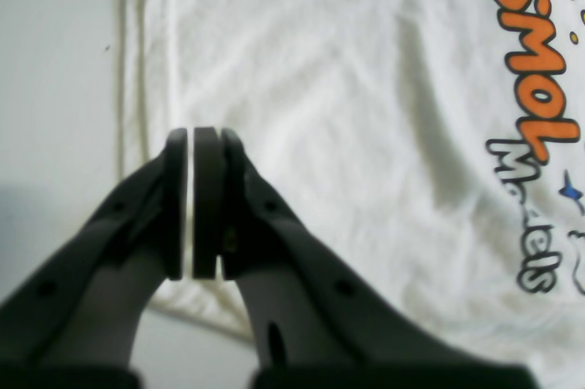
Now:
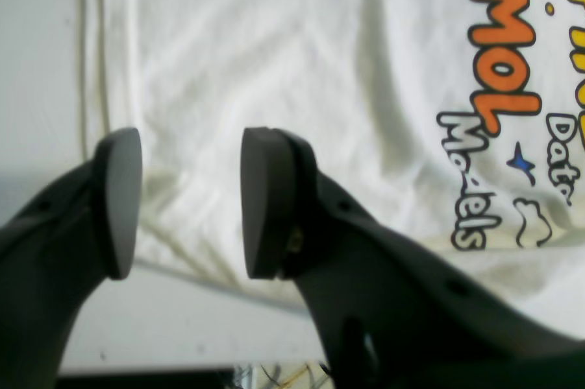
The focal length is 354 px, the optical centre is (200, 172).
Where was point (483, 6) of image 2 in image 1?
[515, 34]
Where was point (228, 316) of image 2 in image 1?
hidden
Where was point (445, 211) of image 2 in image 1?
[509, 248]
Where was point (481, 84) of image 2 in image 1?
[524, 111]
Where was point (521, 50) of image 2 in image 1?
[554, 77]
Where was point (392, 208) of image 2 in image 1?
[449, 245]
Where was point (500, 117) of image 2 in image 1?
[546, 144]
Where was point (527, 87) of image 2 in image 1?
[565, 114]
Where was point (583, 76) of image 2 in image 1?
out of view
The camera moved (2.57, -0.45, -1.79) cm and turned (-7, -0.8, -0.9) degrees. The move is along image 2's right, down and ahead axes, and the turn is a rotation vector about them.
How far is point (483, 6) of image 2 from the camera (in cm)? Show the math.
Same point in image 1: (515, 34)
Lens distortion: too large to triangulate
Depth ≈ 24.2 cm
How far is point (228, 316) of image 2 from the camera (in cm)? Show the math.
Same point in image 1: hidden, so can't triangulate
Depth ≈ 20.2 cm
